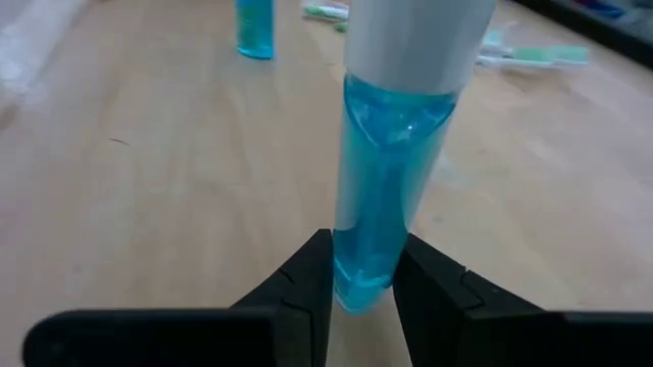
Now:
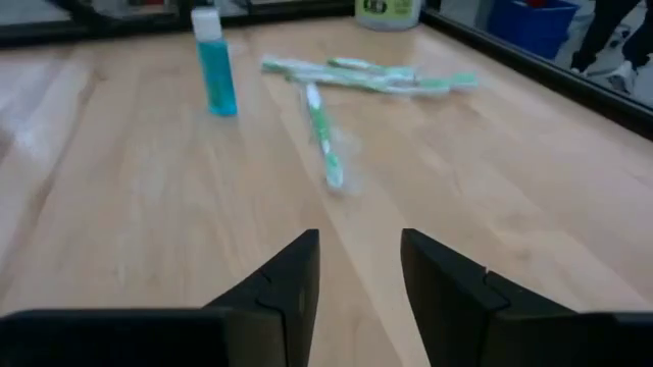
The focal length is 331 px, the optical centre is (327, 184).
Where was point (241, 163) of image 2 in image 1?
[276, 124]
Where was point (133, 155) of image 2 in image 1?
[129, 95]
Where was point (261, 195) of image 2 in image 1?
[304, 172]
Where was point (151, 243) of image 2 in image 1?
[136, 225]
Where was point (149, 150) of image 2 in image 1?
[152, 91]
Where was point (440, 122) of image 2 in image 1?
[540, 105]
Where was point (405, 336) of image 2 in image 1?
out of view
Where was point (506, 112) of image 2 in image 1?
[625, 103]
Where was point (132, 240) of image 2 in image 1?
[108, 217]
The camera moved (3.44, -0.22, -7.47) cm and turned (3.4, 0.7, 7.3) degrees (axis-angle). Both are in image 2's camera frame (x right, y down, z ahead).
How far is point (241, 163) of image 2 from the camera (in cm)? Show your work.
Same point in image 1: (276, 124)
Lens distortion: small
Without the rotation = (276, 124) rotated by (-3.4, -0.7, -7.3) degrees = (266, 151)
Parallax in x = 266 - 241 = 25 px
Pixels from centre = 266 - 327 = -61 px
Depth = (focal length * move right - pixels from centre * move ahead) / parallax = (331 * 3.44 - (-61) * (-7.47)) / 25 = (1138.64 - 455.67) / 25 = 682.97 / 25 = 27.3 cm
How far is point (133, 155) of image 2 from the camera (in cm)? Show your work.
Same point in image 1: (129, 95)
Lens distortion: small
Without the rotation = (129, 95) rotated by (-3.4, -0.7, -7.3) degrees = (117, 141)
Parallax in x = 117 - 133 = -16 px
Pixels from centre = 117 - 327 = -210 px
Depth = (focal length * move right - pixels from centre * move ahead) / parallax = (331 * 3.44 - (-210) * (-7.47)) / (-16) = (1138.64 - 1568.7) / (-16) = -430.06 / (-16) = 26.9 cm
